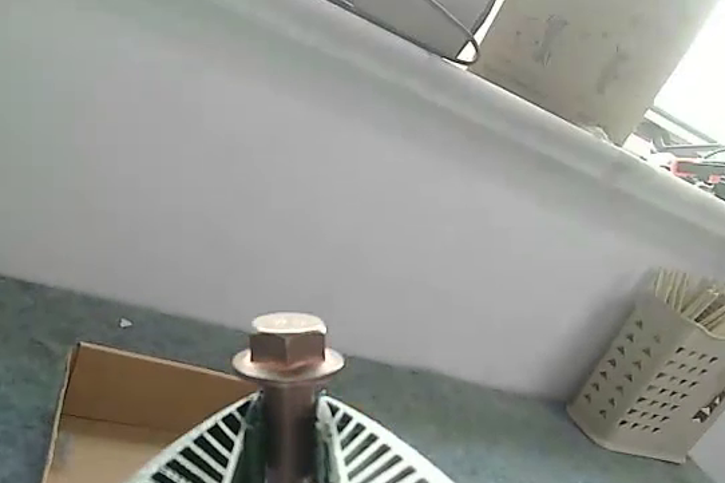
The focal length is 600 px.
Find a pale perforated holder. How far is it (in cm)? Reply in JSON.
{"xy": [670, 385], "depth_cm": 60.0}
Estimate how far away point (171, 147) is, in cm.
44.0
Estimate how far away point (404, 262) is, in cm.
53.7
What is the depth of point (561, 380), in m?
0.664
